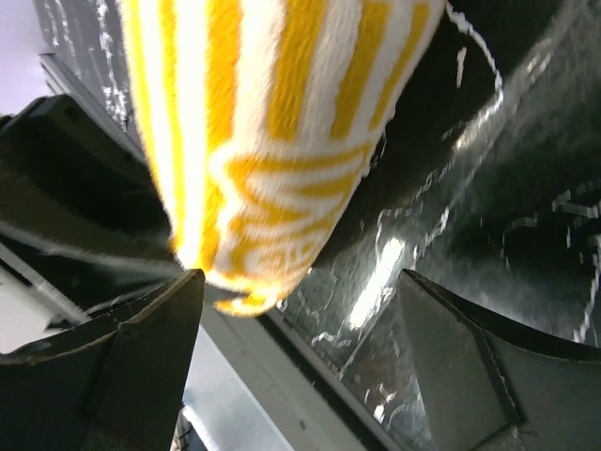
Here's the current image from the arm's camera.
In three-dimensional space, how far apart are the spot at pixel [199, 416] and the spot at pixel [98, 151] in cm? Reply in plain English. Around 61.0 cm, point to point.
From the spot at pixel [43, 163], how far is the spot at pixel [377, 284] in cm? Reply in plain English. 16.8 cm or so.
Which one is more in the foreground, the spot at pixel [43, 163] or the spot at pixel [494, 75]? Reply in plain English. The spot at pixel [494, 75], I think.
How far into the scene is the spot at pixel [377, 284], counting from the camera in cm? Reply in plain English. Roughly 18.7 cm.
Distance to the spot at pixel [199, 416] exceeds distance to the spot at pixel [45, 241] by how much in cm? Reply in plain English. My estimate is 51.0 cm.
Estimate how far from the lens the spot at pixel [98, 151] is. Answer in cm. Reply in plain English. 17.7 cm or so.
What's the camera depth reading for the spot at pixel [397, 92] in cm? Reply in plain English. Depth: 10.1 cm.
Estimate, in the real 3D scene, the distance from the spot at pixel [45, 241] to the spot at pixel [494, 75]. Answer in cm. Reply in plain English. I get 17.1 cm.
